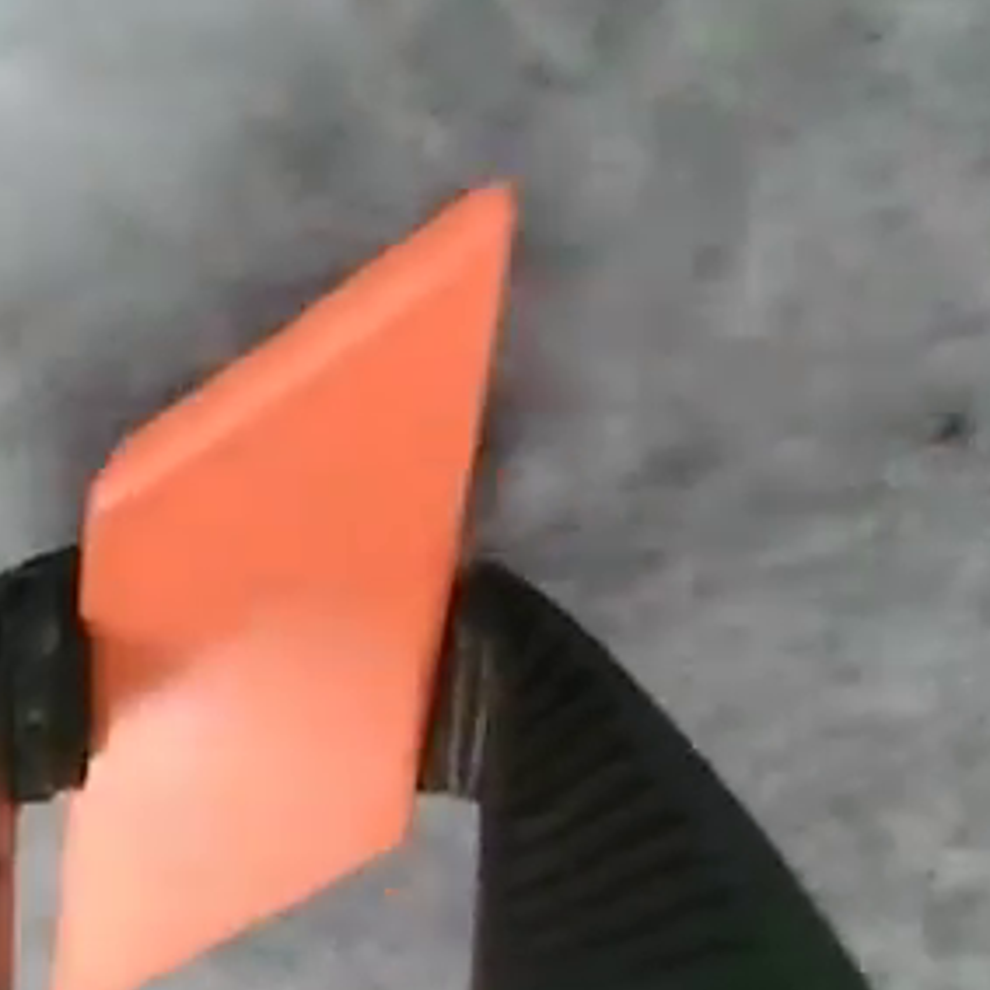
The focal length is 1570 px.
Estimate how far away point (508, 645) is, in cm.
11.1
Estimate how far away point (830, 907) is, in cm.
13.3
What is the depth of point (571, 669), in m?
0.108
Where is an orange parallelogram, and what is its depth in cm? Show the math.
Pixel: (274, 529)
Opposite edges: (81, 567), (442, 631)
Size in pixels = √((442 − 81)² + (631 − 567)²) = 367 px
Physical size ≈ 2.6 cm
Distance from the camera = focal length × physical size / size in pixels = 1570 × 2.6 / 367 = 11.1 cm
